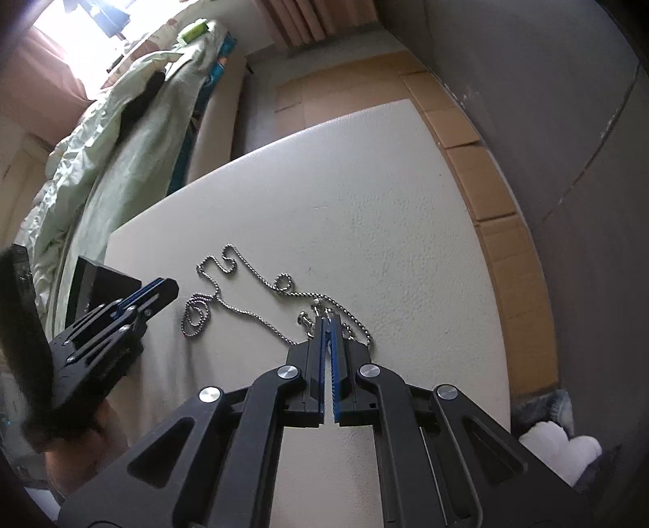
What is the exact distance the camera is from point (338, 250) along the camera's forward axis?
156mm

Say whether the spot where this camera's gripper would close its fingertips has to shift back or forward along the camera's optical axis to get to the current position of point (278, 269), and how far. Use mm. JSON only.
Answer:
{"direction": "forward", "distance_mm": 37}

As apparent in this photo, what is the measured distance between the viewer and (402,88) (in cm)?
75.4

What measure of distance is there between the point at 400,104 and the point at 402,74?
911 millimetres

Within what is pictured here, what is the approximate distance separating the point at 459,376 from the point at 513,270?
537 millimetres

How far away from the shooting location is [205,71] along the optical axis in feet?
2.07

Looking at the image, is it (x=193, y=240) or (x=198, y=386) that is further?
(x=193, y=240)

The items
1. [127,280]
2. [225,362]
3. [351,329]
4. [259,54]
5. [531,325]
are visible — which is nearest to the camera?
[351,329]

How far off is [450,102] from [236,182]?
851mm

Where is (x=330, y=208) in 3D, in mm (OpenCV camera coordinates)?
(3, -35, 166)

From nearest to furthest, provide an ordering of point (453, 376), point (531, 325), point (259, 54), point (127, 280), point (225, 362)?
point (453, 376) < point (225, 362) < point (127, 280) < point (531, 325) < point (259, 54)

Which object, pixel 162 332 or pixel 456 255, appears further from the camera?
pixel 162 332

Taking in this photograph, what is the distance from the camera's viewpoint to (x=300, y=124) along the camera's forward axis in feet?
2.78

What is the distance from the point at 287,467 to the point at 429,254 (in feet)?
0.54

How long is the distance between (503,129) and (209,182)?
26.93 inches

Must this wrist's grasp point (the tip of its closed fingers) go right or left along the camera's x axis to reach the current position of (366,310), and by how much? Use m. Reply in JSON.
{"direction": "right", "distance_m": 0.022}

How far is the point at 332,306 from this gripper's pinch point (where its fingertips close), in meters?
0.02

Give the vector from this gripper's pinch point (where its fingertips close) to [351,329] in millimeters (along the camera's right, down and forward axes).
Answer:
(14, 3, 9)

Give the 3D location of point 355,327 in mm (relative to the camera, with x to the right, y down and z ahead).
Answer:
(17, 38, 138)

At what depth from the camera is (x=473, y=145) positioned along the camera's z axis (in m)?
0.60

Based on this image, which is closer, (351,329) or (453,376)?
(453,376)

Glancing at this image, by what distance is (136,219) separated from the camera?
10.27 inches

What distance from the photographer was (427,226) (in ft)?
0.46

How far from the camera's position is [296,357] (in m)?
0.09

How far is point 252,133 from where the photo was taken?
0.93 metres

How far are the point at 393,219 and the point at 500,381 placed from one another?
11.7 centimetres

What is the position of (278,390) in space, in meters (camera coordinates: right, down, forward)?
(-0.015, 0.040, 0.069)
